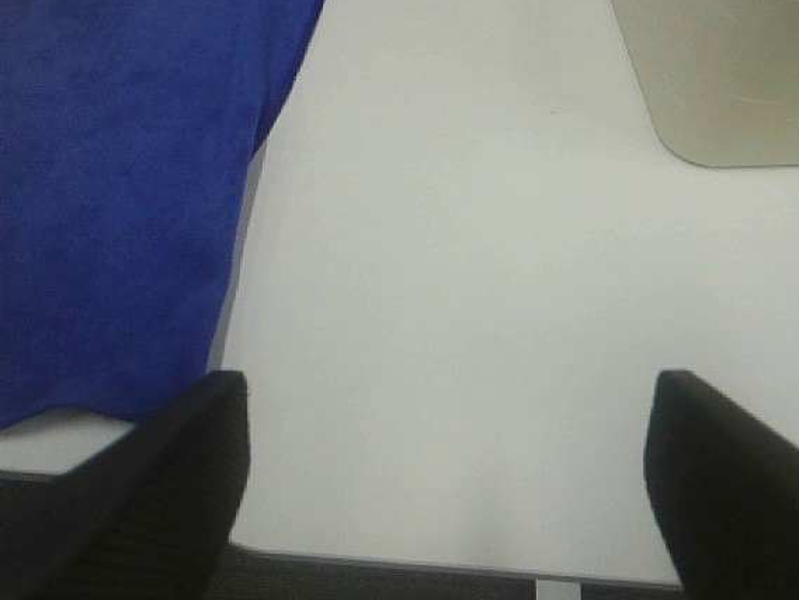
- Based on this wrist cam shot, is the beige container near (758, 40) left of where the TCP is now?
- No.
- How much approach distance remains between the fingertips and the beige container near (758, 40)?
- That'd be 26.1 cm.
